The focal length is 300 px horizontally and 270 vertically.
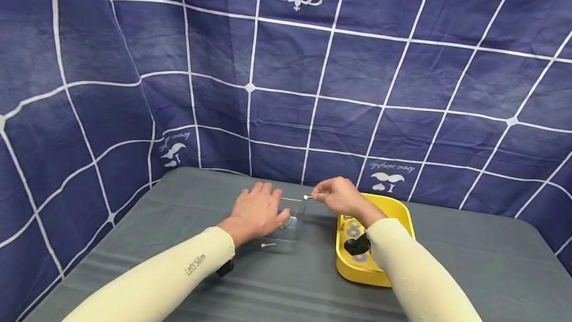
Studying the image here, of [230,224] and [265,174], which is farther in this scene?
[265,174]

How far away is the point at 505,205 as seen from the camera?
75.2 centimetres

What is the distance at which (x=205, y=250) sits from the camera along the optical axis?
0.430 meters

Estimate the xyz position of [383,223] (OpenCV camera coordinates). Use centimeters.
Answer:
(15.2, 10.8, 45.8)

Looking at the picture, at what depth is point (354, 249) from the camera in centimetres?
50.7

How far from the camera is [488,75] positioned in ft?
2.029

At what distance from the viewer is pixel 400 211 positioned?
0.665 metres

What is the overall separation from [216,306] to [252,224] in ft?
0.546

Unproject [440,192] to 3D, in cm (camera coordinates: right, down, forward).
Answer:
(42.5, 9.6, 79.7)

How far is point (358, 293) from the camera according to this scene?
0.554 metres

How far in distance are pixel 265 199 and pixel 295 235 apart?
14.3 cm

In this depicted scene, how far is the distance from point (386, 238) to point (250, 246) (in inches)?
12.61

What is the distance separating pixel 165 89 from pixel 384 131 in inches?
20.35

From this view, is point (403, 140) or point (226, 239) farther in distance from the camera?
point (403, 140)

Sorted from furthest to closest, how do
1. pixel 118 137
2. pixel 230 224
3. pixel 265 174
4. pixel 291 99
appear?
pixel 265 174 > pixel 291 99 > pixel 118 137 > pixel 230 224

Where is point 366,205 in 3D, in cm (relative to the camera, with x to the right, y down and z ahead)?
(14.3, 8.9, 53.0)

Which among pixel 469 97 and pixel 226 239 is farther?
pixel 469 97

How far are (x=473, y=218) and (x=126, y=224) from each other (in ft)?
2.757

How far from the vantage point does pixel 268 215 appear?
0.560 metres

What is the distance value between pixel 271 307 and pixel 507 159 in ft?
2.137

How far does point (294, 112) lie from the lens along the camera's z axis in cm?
72.7

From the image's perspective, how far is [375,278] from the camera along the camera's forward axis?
0.564m

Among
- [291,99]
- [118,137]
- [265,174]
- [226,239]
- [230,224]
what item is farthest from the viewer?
[265,174]
